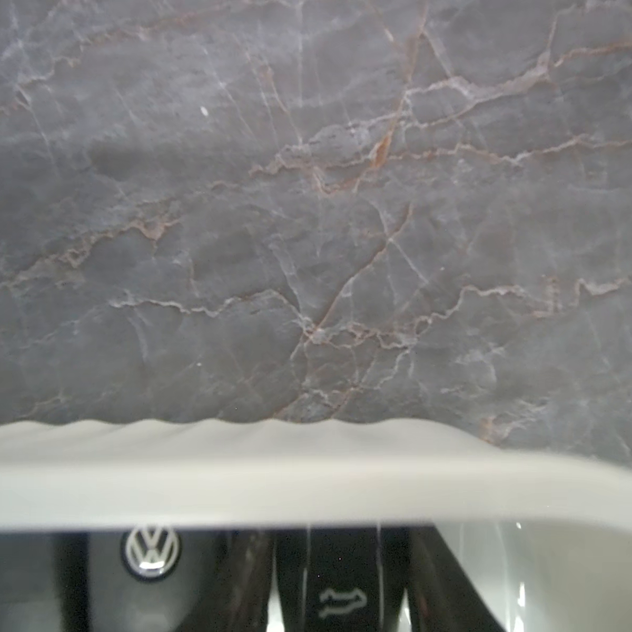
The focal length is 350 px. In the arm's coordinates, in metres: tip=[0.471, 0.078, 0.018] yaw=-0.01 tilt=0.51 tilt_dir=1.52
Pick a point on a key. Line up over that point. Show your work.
Key: at (339, 594)
Going straight down, the gripper lands at: (341, 516)
Offset right in the picture ≈ -0.001 m
Offset up in the picture ≈ -0.007 m
Picture right, in the arm's axes = (cos(yaw), sin(yaw)) = (cos(-0.01), sin(-0.01)) = (1.000, -0.010)
Picture up, in the arm's axes = (-sin(yaw), cos(yaw)) = (0.010, 1.000)
Move = offset right × picture right + offset up × picture up = -0.001 × (1.000, -0.010) + (-0.007) × (0.010, 1.000) = (-0.001, -0.007) m
New position = tip + move = (0.471, 0.078) + (-0.001, -0.007) = (0.470, 0.071) m
Length of the move = √((-0.001)² + (-0.007)²) = 0.007 m
Lined up already (within 0.02 m)? 0.007 < 0.02, so yes
